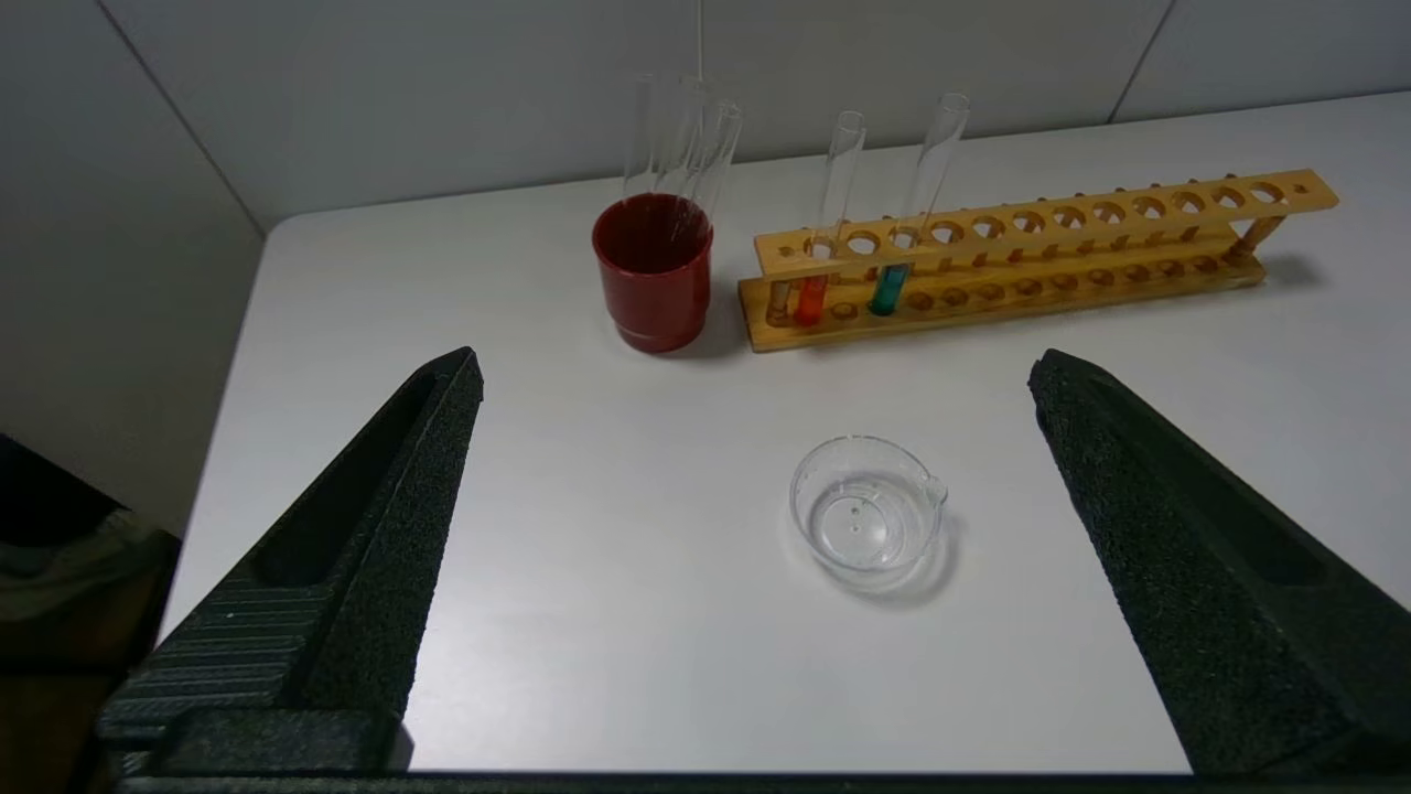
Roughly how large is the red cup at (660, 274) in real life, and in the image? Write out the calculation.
Physical size ≈ 11.0 cm
Edge pixels: (643, 195), (677, 347)
Size in pixels = √((677 − 643)² + (347 − 195)²) = 156 px
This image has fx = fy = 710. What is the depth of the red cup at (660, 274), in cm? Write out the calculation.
Distance = focal length × physical size / size in pixels = 710 × 11.0 / 156 = 50.1 cm
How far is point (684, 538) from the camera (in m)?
0.45
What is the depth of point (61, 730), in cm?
113.2
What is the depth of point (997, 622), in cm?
41.6
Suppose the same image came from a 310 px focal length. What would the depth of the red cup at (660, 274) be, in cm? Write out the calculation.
Distance = focal length × physical size / size in pixels = 310 × 11.0 / 156 = 21.9 cm
